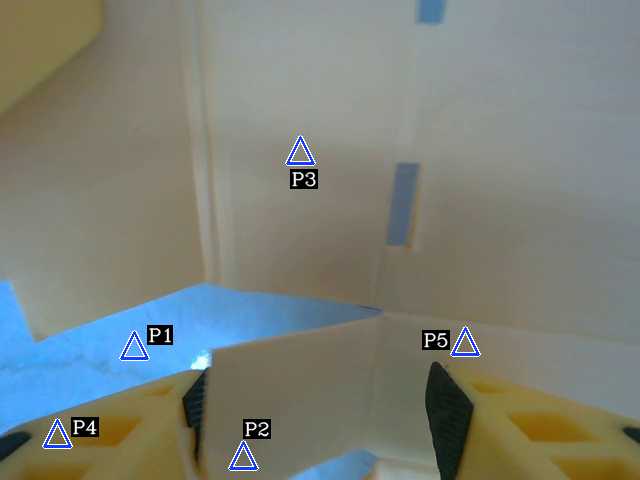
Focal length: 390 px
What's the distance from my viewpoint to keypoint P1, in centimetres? 14.1 centimetres
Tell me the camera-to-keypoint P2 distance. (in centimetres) 8.8 centimetres
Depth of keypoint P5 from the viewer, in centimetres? 10.5 centimetres
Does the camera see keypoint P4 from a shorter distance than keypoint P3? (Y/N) Y
